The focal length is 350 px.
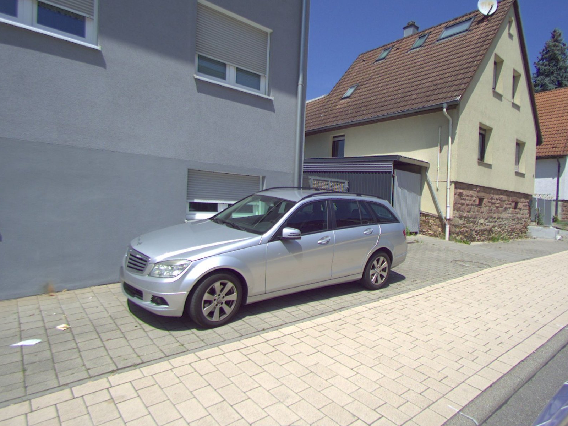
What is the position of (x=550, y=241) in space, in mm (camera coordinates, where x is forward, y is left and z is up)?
(14361, -11038, -1122)

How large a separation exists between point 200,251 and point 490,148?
44.0 ft

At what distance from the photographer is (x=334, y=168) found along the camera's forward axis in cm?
1339

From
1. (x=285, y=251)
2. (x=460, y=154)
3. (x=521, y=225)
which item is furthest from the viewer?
(x=521, y=225)

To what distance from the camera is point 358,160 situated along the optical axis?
12.5m

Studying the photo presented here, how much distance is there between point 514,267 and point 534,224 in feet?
37.4

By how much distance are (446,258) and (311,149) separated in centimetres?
1029

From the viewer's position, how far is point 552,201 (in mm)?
18900

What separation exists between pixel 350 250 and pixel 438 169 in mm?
8723

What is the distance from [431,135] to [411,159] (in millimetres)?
1587

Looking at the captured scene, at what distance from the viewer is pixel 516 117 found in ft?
48.3

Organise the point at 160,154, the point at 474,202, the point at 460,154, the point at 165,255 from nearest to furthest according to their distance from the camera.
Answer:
the point at 165,255
the point at 160,154
the point at 460,154
the point at 474,202

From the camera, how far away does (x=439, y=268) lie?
716 centimetres

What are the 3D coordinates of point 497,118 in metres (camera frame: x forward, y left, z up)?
(13.47, -8.32, 3.52)

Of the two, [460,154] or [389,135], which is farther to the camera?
[389,135]

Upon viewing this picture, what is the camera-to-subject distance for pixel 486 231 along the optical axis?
13.3 m

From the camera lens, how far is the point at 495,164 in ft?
44.3

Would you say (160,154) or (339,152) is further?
(339,152)

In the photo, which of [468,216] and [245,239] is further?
[468,216]

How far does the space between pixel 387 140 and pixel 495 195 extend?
4.75 meters

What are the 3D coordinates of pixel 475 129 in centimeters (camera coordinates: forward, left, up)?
(1231, -679, 284)

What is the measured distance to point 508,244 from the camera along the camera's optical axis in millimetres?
12200

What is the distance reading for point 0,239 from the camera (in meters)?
4.39
